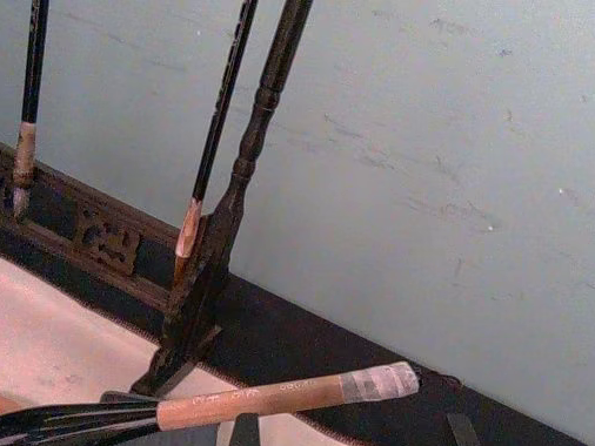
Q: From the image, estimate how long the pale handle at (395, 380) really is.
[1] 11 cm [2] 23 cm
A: [1]
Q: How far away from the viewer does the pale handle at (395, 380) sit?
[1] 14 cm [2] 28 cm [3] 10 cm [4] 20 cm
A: [4]
